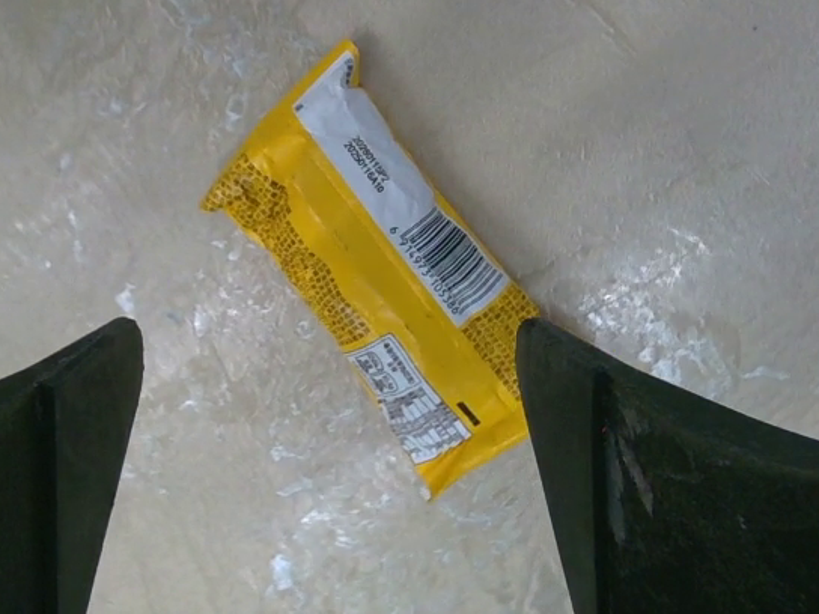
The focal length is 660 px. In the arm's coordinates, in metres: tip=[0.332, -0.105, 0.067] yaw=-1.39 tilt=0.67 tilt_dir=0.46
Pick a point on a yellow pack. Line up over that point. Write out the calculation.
Yellow pack: pixel (321, 188)
Spot straight below the gripper: (357, 285)
Gap right in the picture ≈ -0.010 m
Gap up in the picture ≈ 0.027 m
Picture right, in the arm's axes = (cos(yaw), sin(yaw)) = (cos(-1.39), sin(-1.39)) = (0.180, -0.984)
Picture up, in the arm's axes = (-sin(yaw), cos(yaw)) = (0.984, 0.180)
Move = gap right · picture right + gap up · picture up = -0.010 · (0.180, -0.984) + 0.027 · (0.984, 0.180) = (0.025, 0.015) m
Target = tip + move = (0.332, -0.105) + (0.025, 0.015) = (0.357, -0.090) m
Distance to move = √(0.025² + 0.015²) = 0.029 m
Already lined up (within 0.02 m)? 0.029 ≥ 0.02, so no
